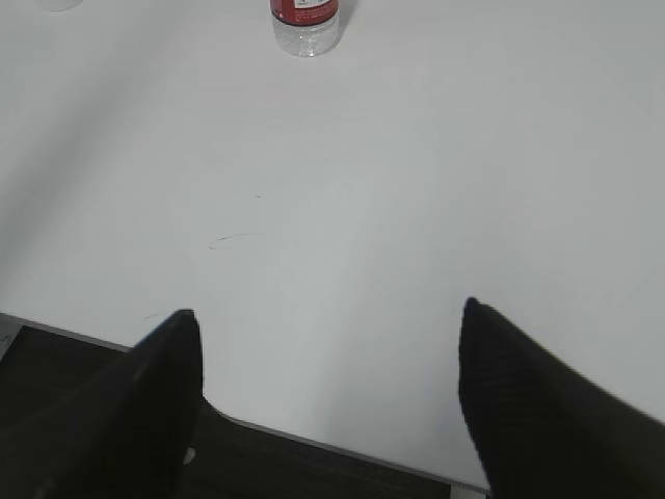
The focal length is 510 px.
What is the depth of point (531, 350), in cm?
9.3
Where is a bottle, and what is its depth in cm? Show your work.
Position in the image: (306, 25)
Opposite edges: (274, 28), (338, 28)
Apparent size = 338 - 274 = 64 px
Real size ≈ 5.8 cm
Depth = focal length * real size / apparent size = 510 * 5.8 / 64 = 46.2 cm
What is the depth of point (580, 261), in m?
0.355
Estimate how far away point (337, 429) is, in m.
0.300
